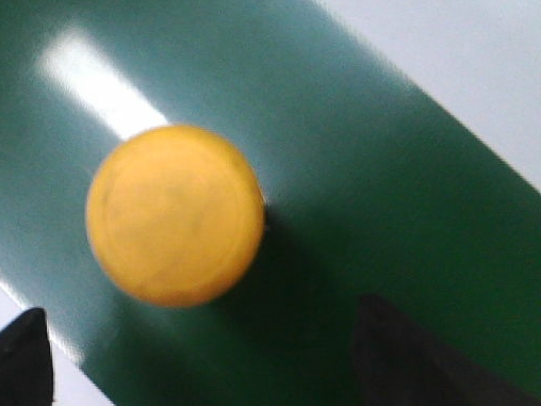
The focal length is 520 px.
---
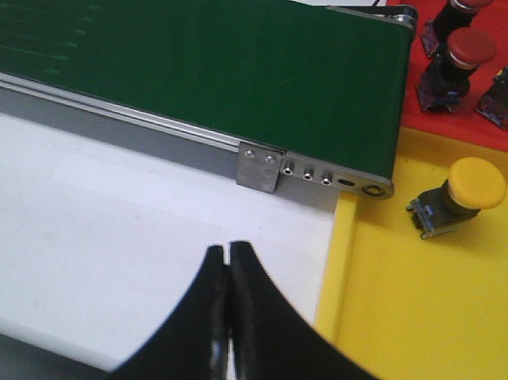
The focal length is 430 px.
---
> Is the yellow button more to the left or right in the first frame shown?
Left.
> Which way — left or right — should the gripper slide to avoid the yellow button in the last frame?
Left.
